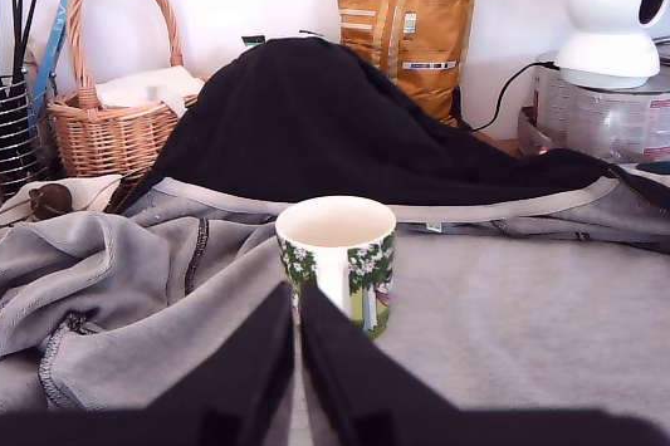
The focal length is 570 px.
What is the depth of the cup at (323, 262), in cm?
37.1
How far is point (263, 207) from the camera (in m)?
0.53
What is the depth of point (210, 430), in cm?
5.9
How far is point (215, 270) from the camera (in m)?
0.47
